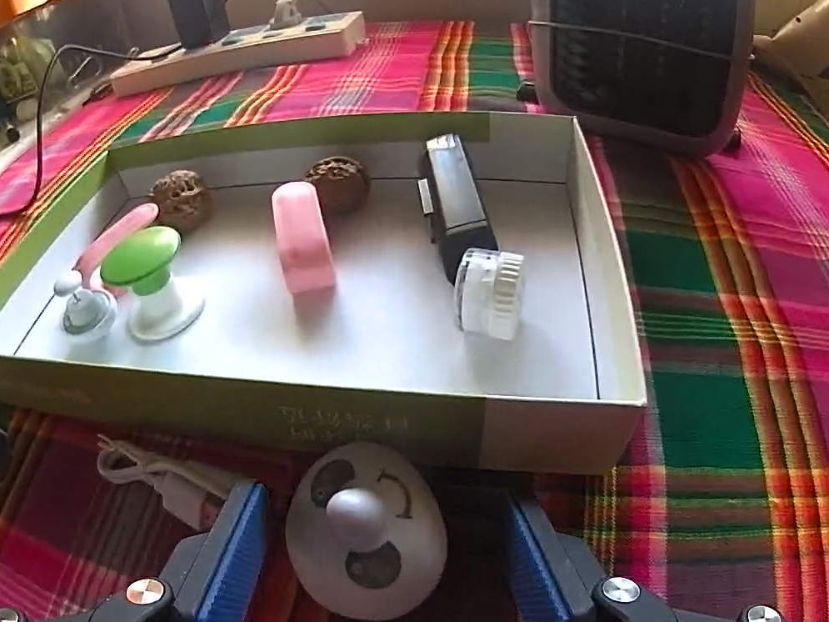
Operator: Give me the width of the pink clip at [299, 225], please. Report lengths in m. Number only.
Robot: 0.018
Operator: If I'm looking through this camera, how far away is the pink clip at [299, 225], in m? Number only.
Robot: 0.177
